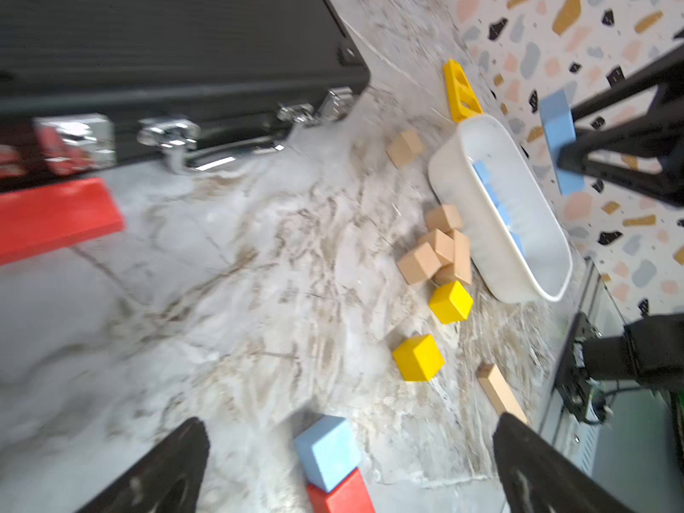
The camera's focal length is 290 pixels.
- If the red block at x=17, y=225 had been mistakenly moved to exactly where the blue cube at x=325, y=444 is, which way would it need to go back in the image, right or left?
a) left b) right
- a
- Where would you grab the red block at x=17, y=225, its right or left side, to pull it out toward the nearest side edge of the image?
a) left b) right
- a
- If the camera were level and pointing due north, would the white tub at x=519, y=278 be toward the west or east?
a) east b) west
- a
